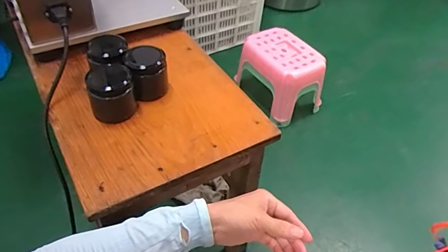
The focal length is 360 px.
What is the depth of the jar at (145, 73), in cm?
58.5
